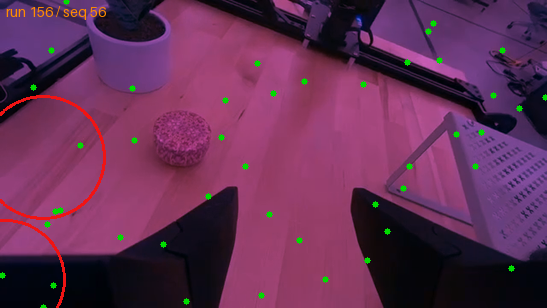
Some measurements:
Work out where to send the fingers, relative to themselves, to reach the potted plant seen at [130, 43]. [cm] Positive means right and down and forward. [-17.4, -6.1, +24.6]
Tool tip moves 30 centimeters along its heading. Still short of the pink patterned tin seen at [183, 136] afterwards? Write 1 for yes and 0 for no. 0
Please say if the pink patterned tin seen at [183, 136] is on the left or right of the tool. left
